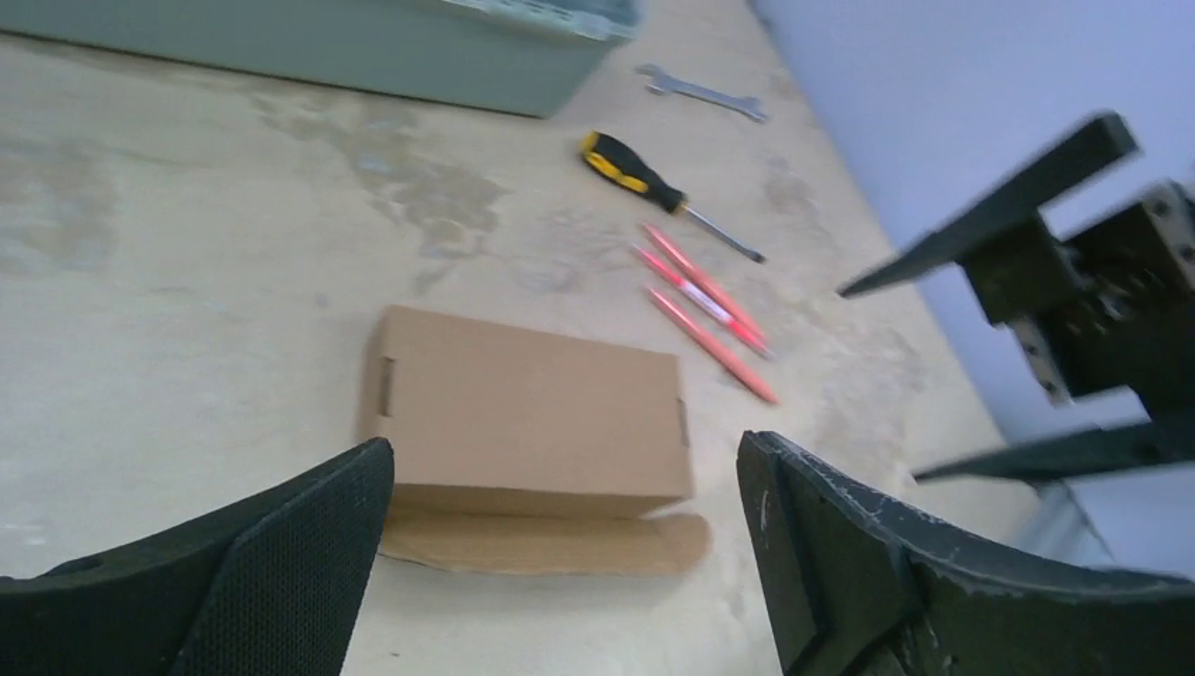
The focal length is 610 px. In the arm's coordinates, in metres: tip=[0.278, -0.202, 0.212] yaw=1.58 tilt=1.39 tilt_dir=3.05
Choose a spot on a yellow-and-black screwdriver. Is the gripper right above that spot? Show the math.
Yellow-and-black screwdriver: pixel (608, 155)
Where the gripper would land: (388, 567)
Offset right in the picture ~ 0.108 m
Offset up in the picture ~ 0.315 m
Picture right, in the arm's axes = (cos(yaw), sin(yaw)) = (cos(1.58), sin(1.58)) = (-0.009, 1.000)
Picture up, in the arm's axes = (-sin(yaw), cos(yaw)) = (-1.000, -0.009)
Move = offset right * picture right + offset up * picture up = 0.108 * (-0.009, 1.000) + 0.315 * (-1.000, -0.009) = (-0.316, 0.105) m
Target = tip + move = (0.278, -0.202) + (-0.316, 0.105) = (-0.038, -0.097) m
Distance to move = sqrt((-0.316)**2 + 0.105**2) = 0.333 m
Lined up (within 0.02 m)? 0.333 >= 0.02, so no
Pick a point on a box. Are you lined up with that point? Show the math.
Box: pixel (529, 418)
Where the gripper would land: (388, 567)
Offset right in the picture ~ 0.049 m
Offset up in the picture ~ 0.071 m
Picture right, in the arm's axes = (cos(yaw), sin(yaw)) = (cos(1.58), sin(1.58)) = (-0.009, 1.000)
Picture up, in the arm's axes = (-sin(yaw), cos(yaw)) = (-1.000, -0.009)
Move = offset right * picture right + offset up * picture up = 0.049 * (-0.009, 1.000) + 0.071 * (-1.000, -0.009) = (-0.071, 0.048) m
Target = tip + move = (0.278, -0.202) + (-0.071, 0.048) = (0.207, -0.154) m
Distance to move = sqrt((-0.071)**2 + 0.048**2) = 0.086 m
Lined up (within 0.02 m)? 0.086 >= 0.02, so no
